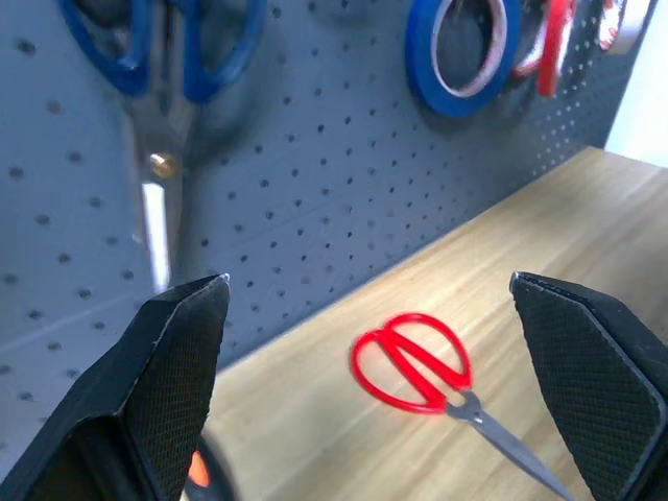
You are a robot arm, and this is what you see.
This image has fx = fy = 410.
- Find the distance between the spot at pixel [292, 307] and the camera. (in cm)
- The depth is 35.2 cm.
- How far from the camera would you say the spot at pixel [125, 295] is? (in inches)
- Depth: 10.2 in.
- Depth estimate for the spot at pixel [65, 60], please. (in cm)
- It's about 17.4 cm away.
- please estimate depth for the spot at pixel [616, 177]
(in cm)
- Maybe 53.7 cm.
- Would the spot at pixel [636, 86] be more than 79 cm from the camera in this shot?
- no
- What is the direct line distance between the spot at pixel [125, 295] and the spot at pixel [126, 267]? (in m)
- Just about 0.022 m.
